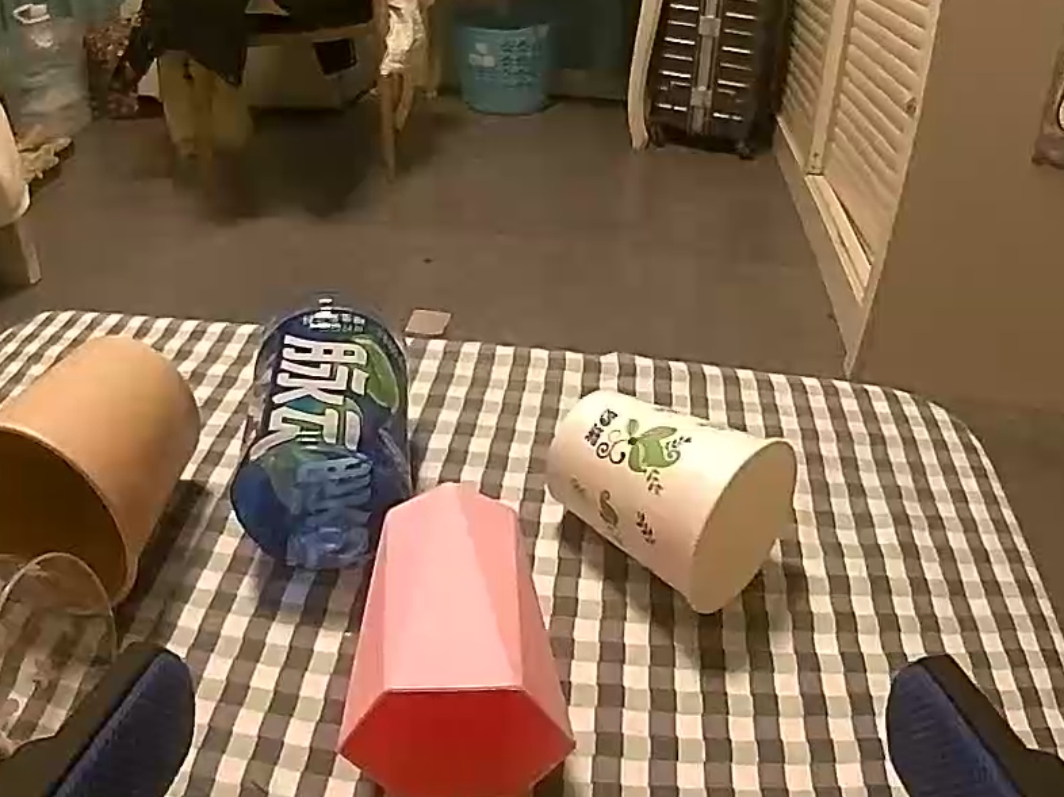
> Choose up or down. In the frame, which way is the pink faceted cup at (x=456, y=656) from the brown paper cup at (x=71, y=459)?
A. up
B. down
B.
> Using the pink faceted cup at (x=456, y=656) as the anchor, say whether the white printed cup at (x=672, y=491) is right or left of it in the image.
A. right
B. left
A.
> Is the width of the white printed cup at (x=672, y=491) smaller than 100 millimeters?
A. No
B. Yes
B.
> Which side of the image would the brown paper cup at (x=71, y=459) move toward on its way to the blue labelled plastic cup at (x=320, y=437), the left or the right?
A. right
B. left
A.
> Vertically in the frame, which direction is the pink faceted cup at (x=456, y=656) from the blue labelled plastic cup at (x=320, y=437): down or up?
A. down
B. up
A.
> If the robot picked up the white printed cup at (x=672, y=491) and carried it over to the pink faceted cup at (x=456, y=656), would it move up or down in the image?
A. up
B. down
B.
> Does the blue labelled plastic cup at (x=320, y=437) stay within the width that fits between gripper fingers opened to 30 millimeters?
A. Yes
B. No
B.
